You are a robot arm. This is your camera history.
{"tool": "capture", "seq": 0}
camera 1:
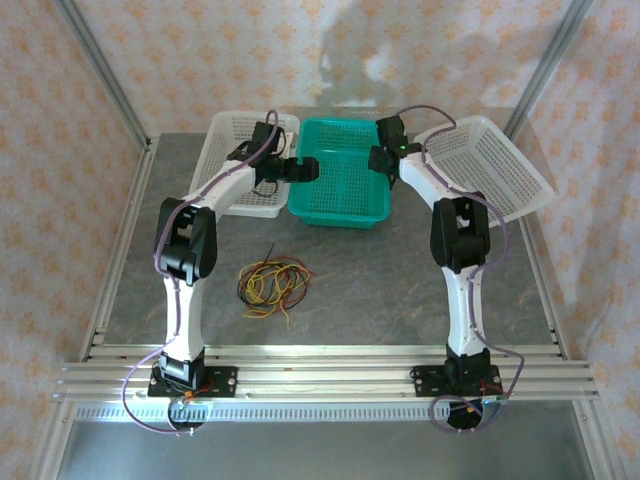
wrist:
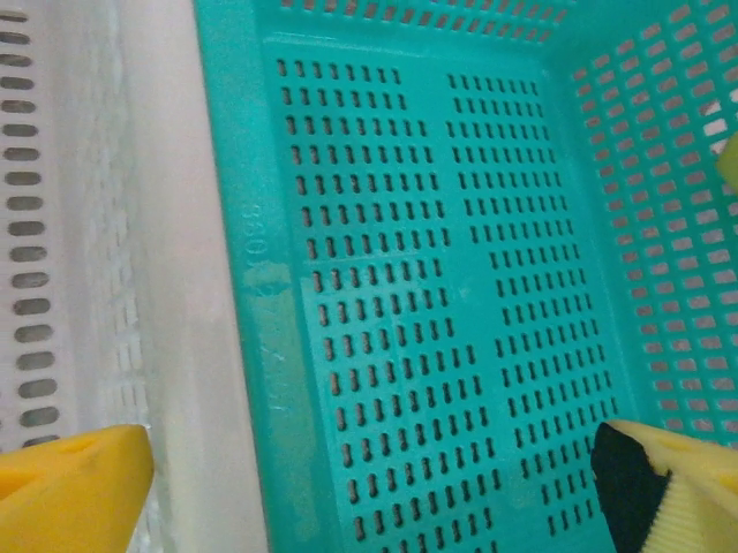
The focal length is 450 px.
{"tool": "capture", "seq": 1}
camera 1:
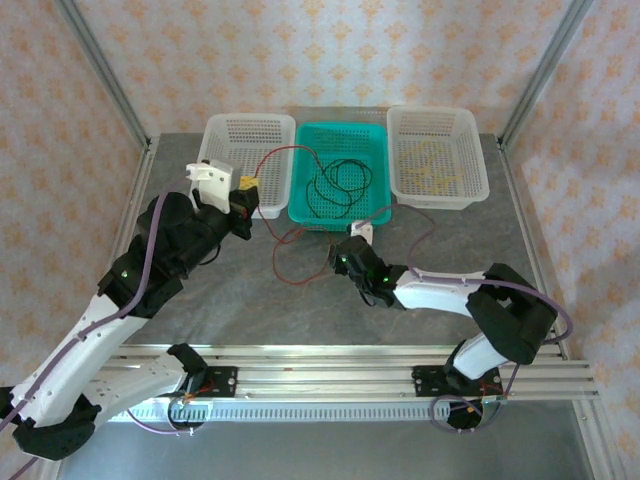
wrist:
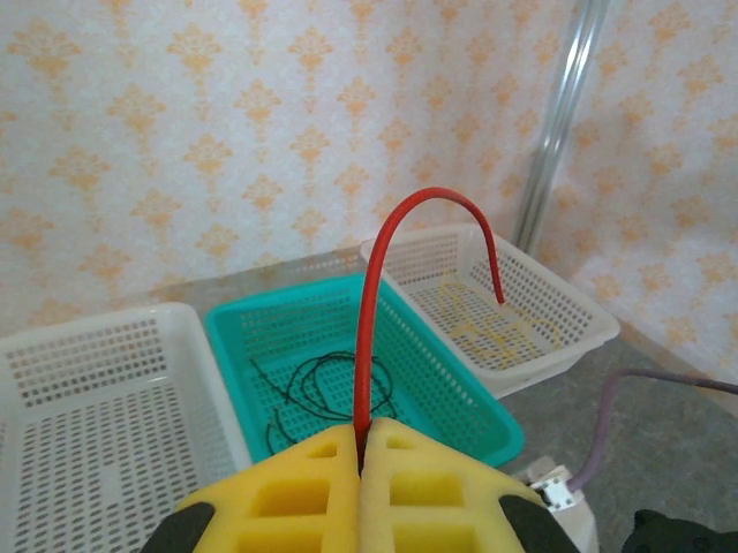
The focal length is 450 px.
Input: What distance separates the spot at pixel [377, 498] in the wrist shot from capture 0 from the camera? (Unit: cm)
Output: 19.2
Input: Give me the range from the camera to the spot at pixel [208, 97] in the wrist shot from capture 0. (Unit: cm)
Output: 9.1
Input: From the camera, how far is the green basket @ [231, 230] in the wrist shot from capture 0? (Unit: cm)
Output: 8.8
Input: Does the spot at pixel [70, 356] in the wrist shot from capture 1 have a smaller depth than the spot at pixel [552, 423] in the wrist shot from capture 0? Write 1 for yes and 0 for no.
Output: 0
